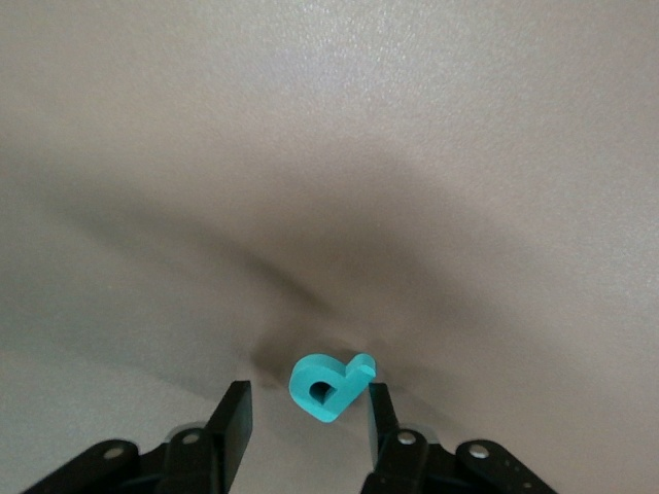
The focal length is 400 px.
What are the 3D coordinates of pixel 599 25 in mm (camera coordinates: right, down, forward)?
(81, -69, 120)

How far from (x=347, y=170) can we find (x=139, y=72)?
7.3 cm

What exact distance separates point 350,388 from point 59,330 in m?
0.116

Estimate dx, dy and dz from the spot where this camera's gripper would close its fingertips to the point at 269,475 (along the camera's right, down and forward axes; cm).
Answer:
(-1.7, 3.6, 1.0)

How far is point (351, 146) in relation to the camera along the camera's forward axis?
5.19 inches

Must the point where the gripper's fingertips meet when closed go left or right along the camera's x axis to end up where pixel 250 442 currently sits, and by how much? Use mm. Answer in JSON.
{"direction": "left", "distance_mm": 24}

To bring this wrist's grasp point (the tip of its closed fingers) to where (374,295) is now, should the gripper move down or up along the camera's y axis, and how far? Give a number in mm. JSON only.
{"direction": "up", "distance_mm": 46}

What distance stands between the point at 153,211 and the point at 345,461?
0.422 ft

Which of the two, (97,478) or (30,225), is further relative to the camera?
(30,225)

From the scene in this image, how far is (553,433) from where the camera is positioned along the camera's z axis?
0.164 m

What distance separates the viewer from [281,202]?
138 mm

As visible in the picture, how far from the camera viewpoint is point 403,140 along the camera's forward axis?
13.1 centimetres

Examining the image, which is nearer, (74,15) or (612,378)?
(74,15)

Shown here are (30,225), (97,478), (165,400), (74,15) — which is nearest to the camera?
(97,478)

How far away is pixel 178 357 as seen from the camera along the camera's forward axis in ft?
0.515

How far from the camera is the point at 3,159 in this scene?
0.135m

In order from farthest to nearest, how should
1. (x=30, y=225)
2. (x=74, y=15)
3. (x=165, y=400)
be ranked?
(x=165, y=400) → (x=30, y=225) → (x=74, y=15)

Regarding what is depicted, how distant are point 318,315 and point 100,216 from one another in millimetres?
86

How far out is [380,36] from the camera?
4.80 inches

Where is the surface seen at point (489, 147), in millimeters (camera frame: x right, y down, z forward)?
(52, -34, 131)

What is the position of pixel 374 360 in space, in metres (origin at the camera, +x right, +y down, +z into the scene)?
(0.016, 0.042, 0.155)

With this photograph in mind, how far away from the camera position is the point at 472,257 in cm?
14.3

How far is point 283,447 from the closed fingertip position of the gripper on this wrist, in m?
0.024

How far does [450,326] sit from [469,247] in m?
0.032

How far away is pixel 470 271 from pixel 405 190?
0.125 feet

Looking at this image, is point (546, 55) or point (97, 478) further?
point (546, 55)

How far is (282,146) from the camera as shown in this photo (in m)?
0.132
